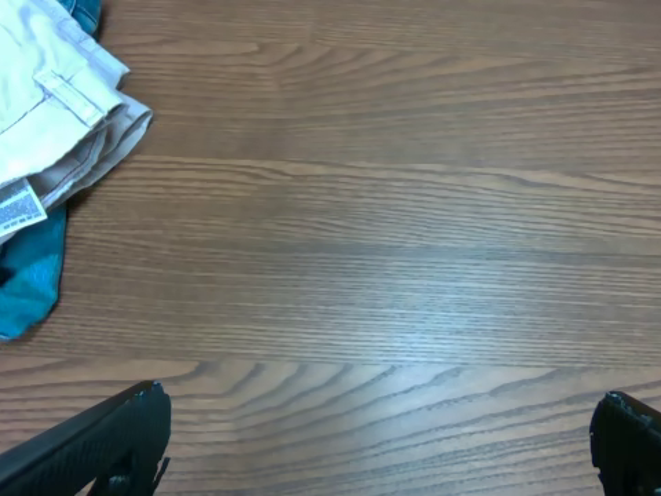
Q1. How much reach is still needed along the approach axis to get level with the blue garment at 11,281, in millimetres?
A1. 187 mm

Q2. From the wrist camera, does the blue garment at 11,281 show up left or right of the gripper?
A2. Left

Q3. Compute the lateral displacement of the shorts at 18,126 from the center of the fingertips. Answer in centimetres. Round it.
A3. Left: 24 cm

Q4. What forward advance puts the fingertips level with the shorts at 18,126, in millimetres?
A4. 223 mm

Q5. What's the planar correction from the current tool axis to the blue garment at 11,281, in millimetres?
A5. Left: 251 mm and down: 79 mm

